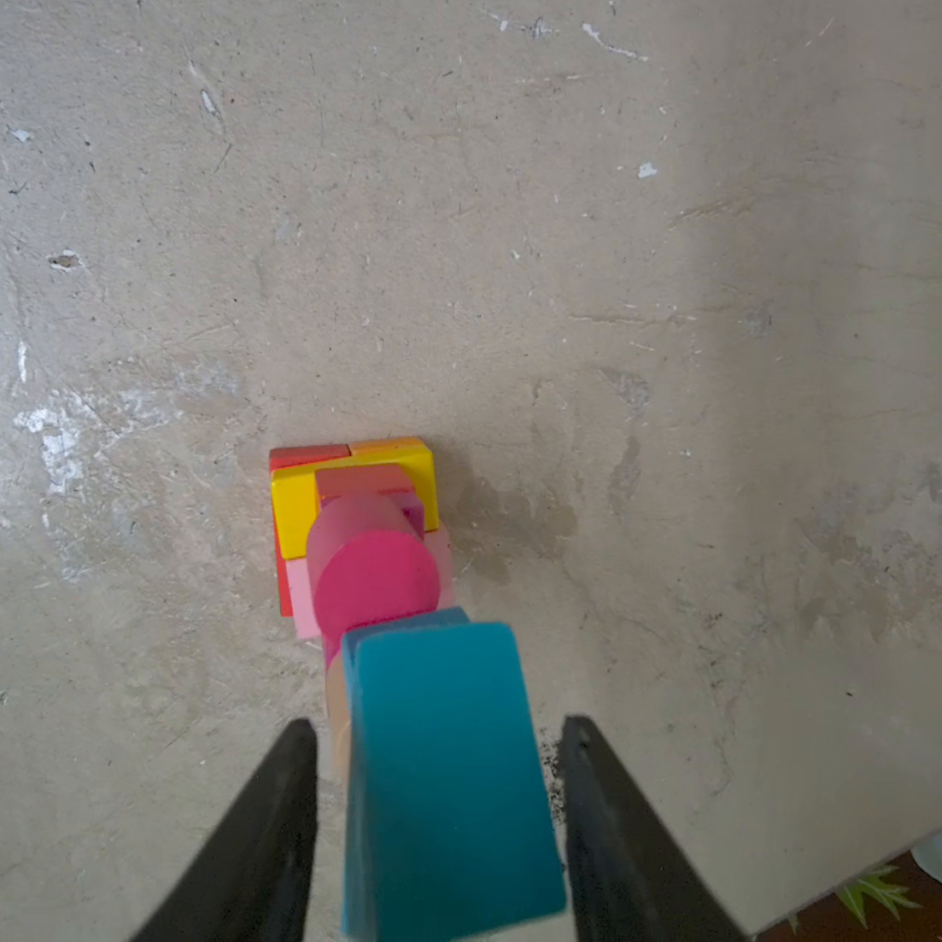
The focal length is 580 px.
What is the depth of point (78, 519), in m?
0.21
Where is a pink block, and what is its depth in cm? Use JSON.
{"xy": [372, 570], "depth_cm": 13.1}
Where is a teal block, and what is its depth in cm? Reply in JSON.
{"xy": [458, 868], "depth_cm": 7.6}
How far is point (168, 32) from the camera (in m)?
0.19
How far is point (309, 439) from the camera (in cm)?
22.8
